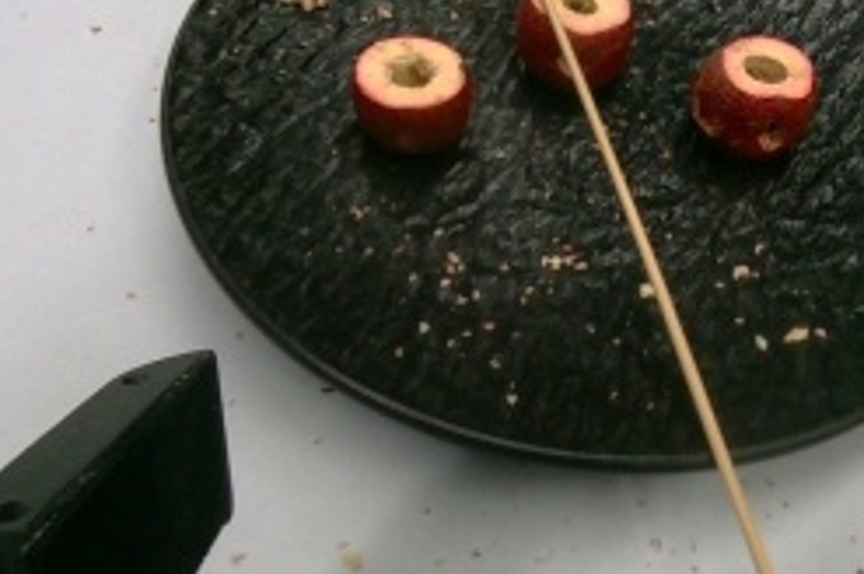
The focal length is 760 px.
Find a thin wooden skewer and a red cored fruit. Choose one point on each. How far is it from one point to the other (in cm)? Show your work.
Thin wooden skewer: pixel (627, 208), depth ≈ 18.5 cm
Red cored fruit: pixel (757, 85), depth ≈ 18.3 cm
Gap in the image plane ≈ 4.3 cm
Depth gap = 18.5 - 18.3 = 0.2 cm
Total distance = √(gap in the image plane² + depth gap²) = √(4.3² + 0.2²) = 4.3 cm
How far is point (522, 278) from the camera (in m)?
0.174
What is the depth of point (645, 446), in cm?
14.2
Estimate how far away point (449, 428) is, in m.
0.141
